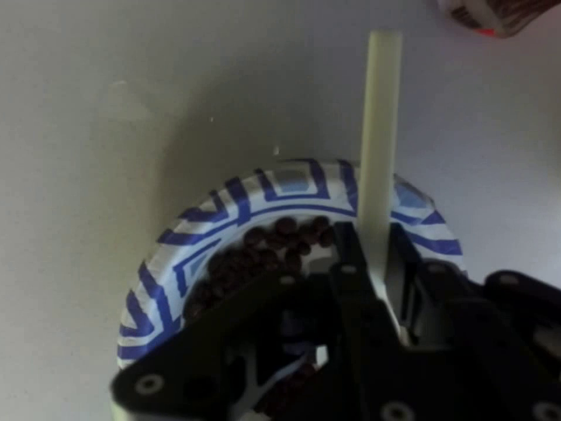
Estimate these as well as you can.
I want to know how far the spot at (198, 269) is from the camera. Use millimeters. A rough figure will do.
Maybe 178 mm.
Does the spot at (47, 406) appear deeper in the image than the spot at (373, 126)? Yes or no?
Yes
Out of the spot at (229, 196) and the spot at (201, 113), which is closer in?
Closer: the spot at (229, 196)
